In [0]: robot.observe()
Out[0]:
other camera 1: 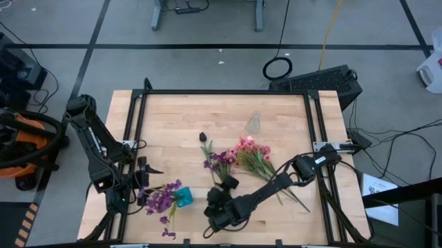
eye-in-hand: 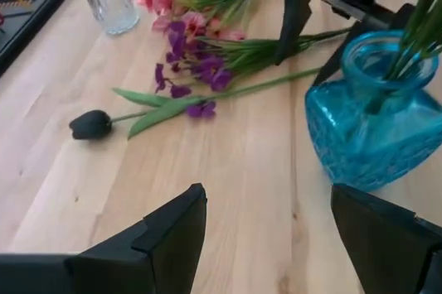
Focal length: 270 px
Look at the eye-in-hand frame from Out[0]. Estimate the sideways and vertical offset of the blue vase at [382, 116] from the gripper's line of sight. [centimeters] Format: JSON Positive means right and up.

{"right_cm": 6.9, "up_cm": 2.3}

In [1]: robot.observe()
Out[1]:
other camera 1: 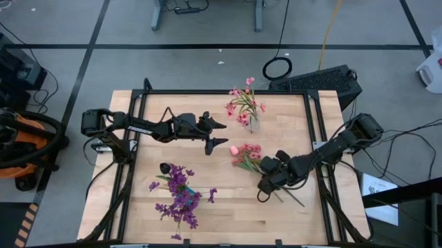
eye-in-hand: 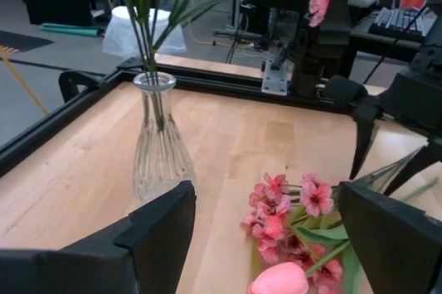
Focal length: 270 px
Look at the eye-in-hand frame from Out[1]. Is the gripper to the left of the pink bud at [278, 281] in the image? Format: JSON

{"estimate": true}

